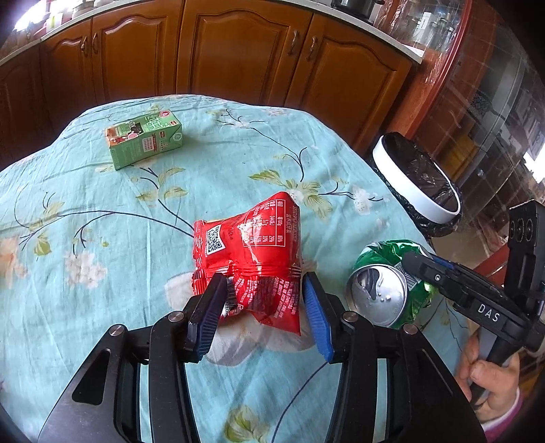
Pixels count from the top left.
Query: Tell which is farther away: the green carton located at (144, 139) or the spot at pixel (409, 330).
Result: The green carton located at (144, 139)
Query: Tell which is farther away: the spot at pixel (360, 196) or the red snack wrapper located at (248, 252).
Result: The spot at pixel (360, 196)
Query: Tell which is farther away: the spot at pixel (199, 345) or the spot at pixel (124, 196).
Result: The spot at pixel (124, 196)
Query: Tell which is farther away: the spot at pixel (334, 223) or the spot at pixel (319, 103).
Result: The spot at pixel (319, 103)
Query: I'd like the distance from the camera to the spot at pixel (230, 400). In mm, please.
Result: About 93 millimetres
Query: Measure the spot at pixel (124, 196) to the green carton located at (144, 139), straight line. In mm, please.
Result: About 66 millimetres
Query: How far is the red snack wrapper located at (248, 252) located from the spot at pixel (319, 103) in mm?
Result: About 847 millimetres
